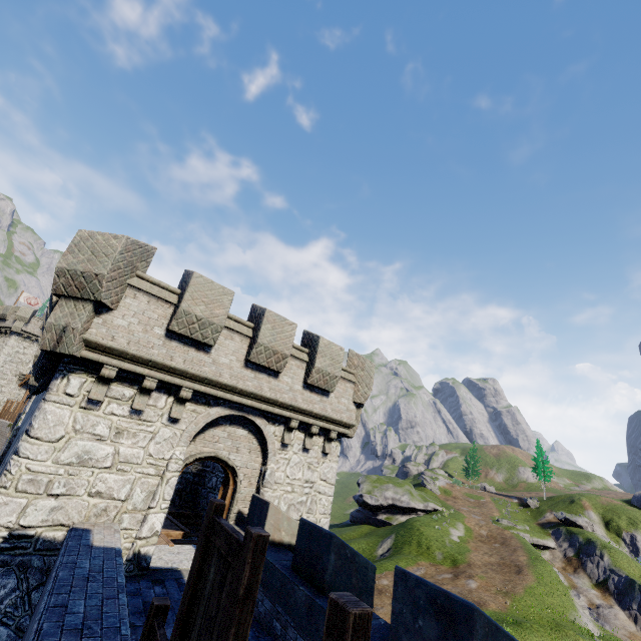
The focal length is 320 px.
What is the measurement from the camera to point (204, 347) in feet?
31.3

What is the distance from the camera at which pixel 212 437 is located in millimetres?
10102

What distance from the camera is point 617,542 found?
46.8 metres

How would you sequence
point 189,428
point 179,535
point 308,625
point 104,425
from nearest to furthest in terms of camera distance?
point 308,625 → point 104,425 → point 189,428 → point 179,535

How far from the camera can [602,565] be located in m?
38.6

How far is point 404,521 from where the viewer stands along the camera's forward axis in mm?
49312

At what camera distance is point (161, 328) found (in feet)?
29.0

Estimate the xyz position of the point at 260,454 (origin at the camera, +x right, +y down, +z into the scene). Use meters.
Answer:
(-2.04, 4.57, 10.96)

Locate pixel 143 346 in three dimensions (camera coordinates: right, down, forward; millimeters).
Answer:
(-4667, 674, 8461)

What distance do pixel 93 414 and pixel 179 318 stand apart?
10.00 ft

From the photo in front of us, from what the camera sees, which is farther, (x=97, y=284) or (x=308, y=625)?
(x=97, y=284)

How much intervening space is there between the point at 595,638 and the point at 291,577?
111ft

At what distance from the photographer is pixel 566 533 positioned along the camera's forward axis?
151 ft

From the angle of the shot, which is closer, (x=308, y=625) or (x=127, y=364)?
(x=308, y=625)

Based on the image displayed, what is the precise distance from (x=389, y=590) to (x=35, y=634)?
118 feet

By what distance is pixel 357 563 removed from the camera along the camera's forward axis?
6.37 m

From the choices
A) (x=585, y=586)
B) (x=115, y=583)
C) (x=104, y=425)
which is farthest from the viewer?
(x=585, y=586)

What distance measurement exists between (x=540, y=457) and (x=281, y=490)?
69.4 m

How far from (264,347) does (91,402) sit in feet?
15.5

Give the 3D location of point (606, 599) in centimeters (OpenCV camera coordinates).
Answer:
(3095, 3019, 3469)

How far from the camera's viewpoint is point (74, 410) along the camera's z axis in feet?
25.1

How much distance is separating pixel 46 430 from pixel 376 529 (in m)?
53.6

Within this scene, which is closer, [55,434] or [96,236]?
[55,434]
